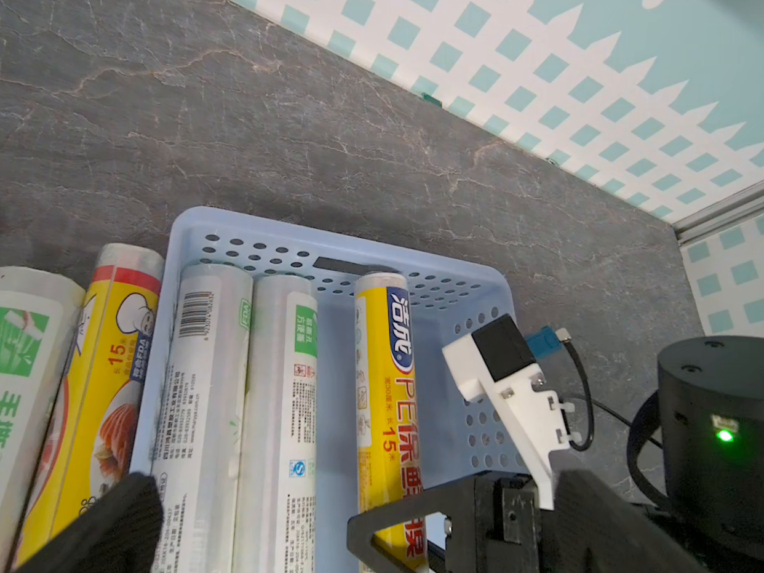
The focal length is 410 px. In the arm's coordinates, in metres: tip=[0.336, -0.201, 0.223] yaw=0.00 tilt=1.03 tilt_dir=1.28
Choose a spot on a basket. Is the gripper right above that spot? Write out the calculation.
Basket: pixel (459, 292)
Spot straight below the gripper: (221, 500)
Gap right in the image ≈ 0.172 m
Gap up in the image ≈ 0.144 m
Image right, in the arm's axes = (cos(yaw), sin(yaw)) = (cos(0.00), sin(0.00)) = (1.000, 0.000)
Image up, in the arm's axes = (-sin(yaw), cos(yaw)) = (0.000, 1.000)
Move = gap right × image right + gap up × image up = 0.172 × (1.000, 0.000) + 0.144 × (0.000, 1.000) = (0.172, 0.144) m
New position = tip + move = (0.336, -0.201) + (0.172, 0.144) = (0.508, -0.057) m
Length of the move = √(0.172² + 0.144²) = 0.224 m
Lined up (within 0.02 m)? 0.224 ≥ 0.02, so no
